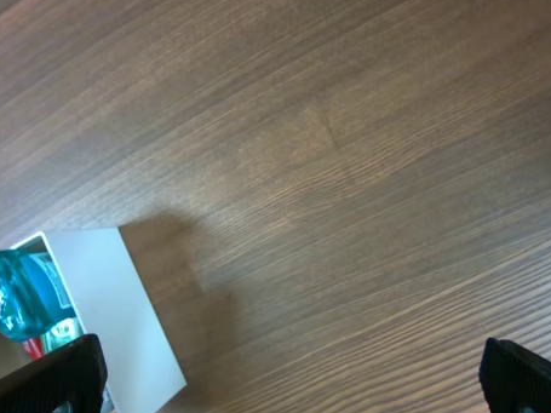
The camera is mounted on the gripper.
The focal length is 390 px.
Prompt: What distance separates the blue bottle from the camera in m? A rough figure will do. Format: JSON
Response: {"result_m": 0.30}

Prompt: Where does the blue bottle sit laterally compared with the fingertips in m? A rough figure will do. Format: JSON Use signs: + is right.
Response: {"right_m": -0.22}

